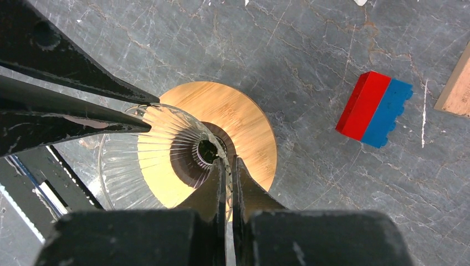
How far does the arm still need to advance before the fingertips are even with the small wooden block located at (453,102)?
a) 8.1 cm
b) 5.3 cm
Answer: a) 8.1 cm
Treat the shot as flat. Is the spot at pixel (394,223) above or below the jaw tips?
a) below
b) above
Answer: a) below
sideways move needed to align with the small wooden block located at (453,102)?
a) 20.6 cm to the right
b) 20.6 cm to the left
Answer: a) 20.6 cm to the right
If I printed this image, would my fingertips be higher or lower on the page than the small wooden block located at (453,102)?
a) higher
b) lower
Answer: b) lower
